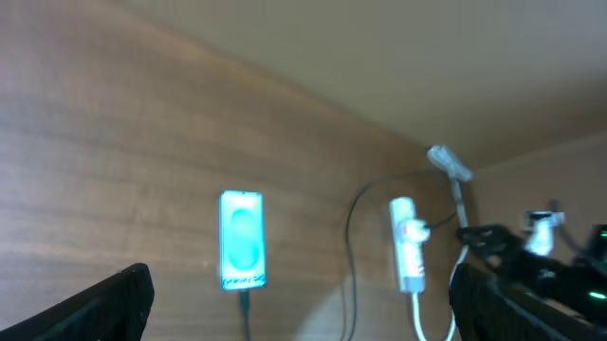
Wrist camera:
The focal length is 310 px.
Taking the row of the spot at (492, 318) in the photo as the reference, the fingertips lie above it.
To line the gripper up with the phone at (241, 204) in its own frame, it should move 3.9 in left and 7.3 in down.
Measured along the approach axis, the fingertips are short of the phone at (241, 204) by 13.4 in.
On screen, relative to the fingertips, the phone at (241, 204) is higher.
